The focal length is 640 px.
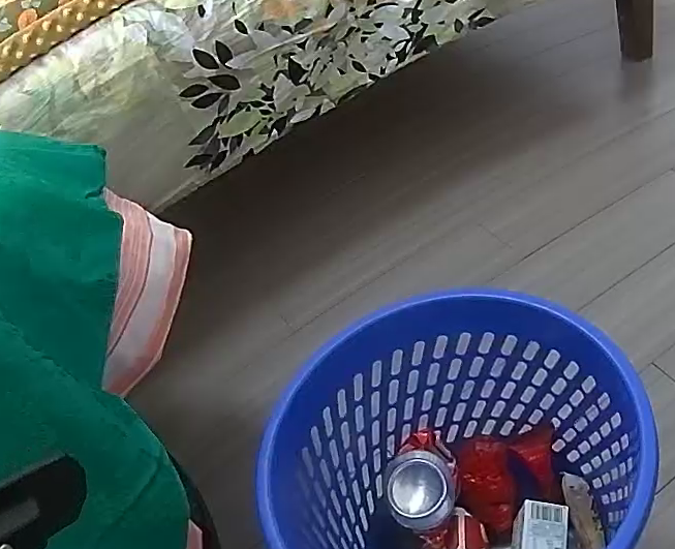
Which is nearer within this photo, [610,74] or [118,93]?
[118,93]

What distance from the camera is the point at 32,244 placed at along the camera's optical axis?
37.3 centimetres

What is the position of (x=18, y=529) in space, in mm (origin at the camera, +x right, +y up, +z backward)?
(-77, -51, -124)

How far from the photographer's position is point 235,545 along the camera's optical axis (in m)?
0.66

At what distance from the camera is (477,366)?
1.609 feet

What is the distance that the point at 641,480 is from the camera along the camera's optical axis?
0.31 m

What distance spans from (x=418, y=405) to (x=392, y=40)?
54.3 centimetres

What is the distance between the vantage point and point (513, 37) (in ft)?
4.30

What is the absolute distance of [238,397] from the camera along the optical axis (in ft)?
2.63

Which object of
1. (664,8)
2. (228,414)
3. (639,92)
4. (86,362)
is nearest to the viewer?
(86,362)

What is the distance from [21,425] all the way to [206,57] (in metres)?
0.55

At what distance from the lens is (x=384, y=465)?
53.2 cm

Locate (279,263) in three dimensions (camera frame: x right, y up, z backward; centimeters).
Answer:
(-8.8, 1.9, -96.1)

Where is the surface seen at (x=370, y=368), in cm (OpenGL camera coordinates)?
(2.5, -7.1, -48.0)

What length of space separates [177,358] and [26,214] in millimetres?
536

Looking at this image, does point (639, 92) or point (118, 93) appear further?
point (639, 92)

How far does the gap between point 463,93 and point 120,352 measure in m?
0.91

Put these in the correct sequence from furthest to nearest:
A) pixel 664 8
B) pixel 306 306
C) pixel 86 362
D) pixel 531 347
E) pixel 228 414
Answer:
pixel 664 8
pixel 306 306
pixel 228 414
pixel 531 347
pixel 86 362

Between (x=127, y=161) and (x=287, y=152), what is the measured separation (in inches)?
18.40

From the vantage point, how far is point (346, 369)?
1.535 ft

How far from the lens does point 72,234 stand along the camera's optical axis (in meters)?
0.41

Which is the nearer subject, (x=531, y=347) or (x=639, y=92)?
(x=531, y=347)

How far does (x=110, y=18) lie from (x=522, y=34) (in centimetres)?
93.4
